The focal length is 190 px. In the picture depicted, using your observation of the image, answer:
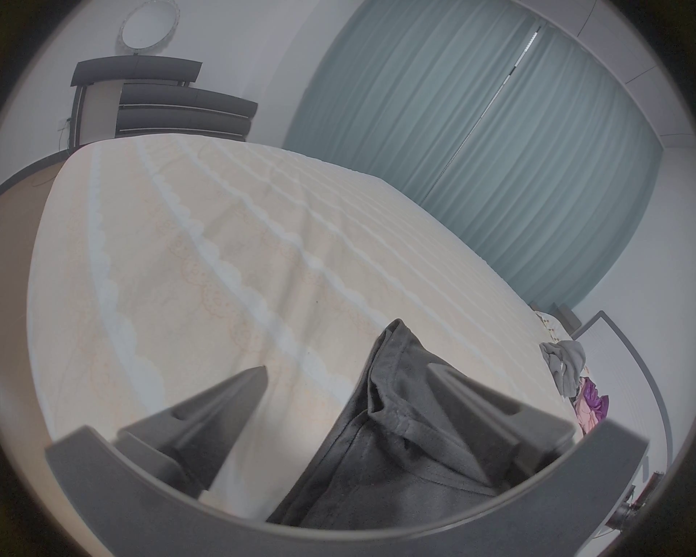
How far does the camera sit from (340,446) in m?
0.079

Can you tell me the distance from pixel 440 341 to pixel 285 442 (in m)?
0.178

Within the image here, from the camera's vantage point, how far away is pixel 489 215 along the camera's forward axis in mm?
1197

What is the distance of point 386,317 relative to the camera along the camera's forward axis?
174mm

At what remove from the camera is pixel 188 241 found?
0.115m

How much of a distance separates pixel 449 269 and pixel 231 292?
418 millimetres

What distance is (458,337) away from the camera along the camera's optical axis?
21.2cm

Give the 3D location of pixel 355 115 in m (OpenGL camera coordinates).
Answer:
(0.076, 1.456, -1.359)

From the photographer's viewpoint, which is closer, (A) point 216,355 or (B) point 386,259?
(A) point 216,355

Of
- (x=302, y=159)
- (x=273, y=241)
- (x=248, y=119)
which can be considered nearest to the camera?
(x=273, y=241)

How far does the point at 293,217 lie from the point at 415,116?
1658mm

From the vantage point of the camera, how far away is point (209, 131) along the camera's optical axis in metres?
1.116

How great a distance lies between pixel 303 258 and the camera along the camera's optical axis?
172mm

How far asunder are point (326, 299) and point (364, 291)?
0.048 m

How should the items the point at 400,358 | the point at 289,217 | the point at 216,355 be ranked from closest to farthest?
the point at 216,355 < the point at 400,358 < the point at 289,217

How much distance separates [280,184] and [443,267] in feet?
1.178

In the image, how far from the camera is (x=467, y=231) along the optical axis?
1.322 metres

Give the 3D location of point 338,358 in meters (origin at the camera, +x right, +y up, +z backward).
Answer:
(-0.006, -0.053, -0.119)

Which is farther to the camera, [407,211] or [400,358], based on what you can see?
[407,211]

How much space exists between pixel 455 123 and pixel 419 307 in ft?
5.400

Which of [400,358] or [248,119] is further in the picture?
[248,119]

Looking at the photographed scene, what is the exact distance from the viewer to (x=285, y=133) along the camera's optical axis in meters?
1.683

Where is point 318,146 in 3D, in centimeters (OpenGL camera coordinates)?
(-28.7, 131.2, -162.9)
